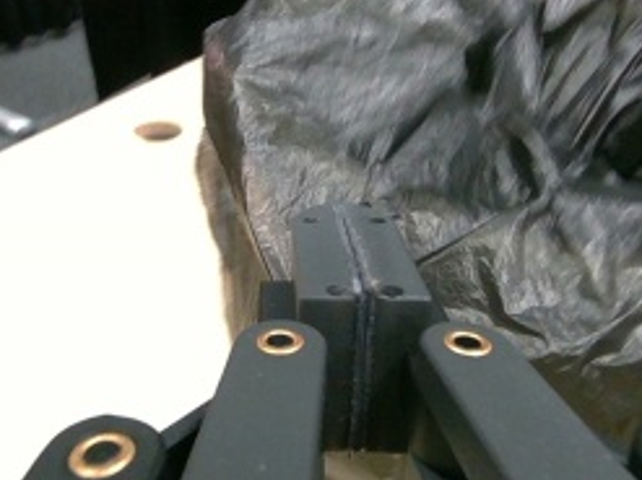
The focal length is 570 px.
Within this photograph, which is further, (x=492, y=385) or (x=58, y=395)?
(x=58, y=395)

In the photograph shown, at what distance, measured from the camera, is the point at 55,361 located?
0.318 meters

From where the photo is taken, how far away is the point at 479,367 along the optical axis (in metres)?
0.068

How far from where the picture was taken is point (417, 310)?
0.082 metres

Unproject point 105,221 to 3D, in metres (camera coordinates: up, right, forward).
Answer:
(0.014, -0.165, 0.422)

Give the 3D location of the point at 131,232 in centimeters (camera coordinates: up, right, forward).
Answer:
(0.6, -14.2, 41.5)

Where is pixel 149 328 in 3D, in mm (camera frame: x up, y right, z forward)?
(-54, -106, 344)

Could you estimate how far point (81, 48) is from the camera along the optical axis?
2413mm

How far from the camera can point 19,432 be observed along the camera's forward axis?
282 millimetres

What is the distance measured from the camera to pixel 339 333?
0.082 meters

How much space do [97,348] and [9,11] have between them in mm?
2488

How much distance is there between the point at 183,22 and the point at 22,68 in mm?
967

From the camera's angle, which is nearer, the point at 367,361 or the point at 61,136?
the point at 367,361

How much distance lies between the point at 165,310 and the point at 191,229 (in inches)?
3.31

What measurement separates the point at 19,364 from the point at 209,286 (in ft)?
0.399

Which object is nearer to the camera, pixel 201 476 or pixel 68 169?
pixel 201 476

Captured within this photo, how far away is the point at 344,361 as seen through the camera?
0.083 meters

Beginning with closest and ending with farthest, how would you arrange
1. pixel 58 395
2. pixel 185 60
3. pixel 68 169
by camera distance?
pixel 58 395
pixel 68 169
pixel 185 60

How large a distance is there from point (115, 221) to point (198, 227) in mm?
64

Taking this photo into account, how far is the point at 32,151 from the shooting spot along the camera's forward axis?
0.492m

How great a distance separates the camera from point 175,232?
0.420 m

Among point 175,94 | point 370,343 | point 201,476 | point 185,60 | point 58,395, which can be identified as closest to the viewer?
point 201,476

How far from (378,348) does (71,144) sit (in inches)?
19.69
